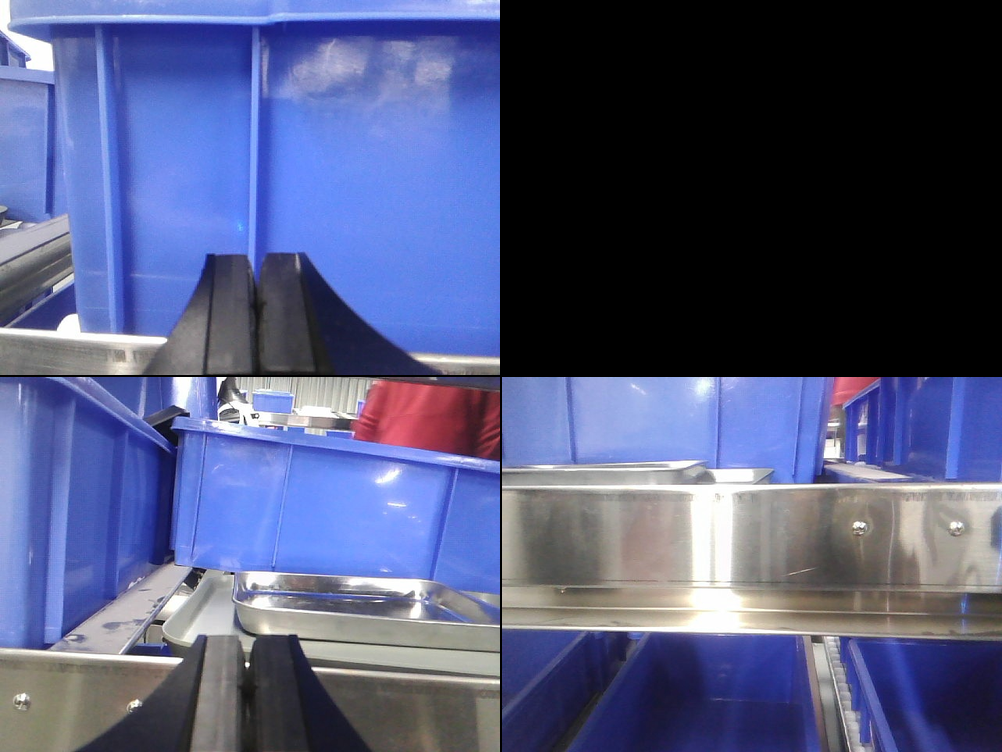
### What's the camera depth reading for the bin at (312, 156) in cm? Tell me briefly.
The depth is 18.5 cm.

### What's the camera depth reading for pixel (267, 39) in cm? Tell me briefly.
The depth is 17.2 cm.

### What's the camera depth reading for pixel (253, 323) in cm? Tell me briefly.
The depth is 8.1 cm.

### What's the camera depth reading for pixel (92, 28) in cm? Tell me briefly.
The depth is 17.5 cm.

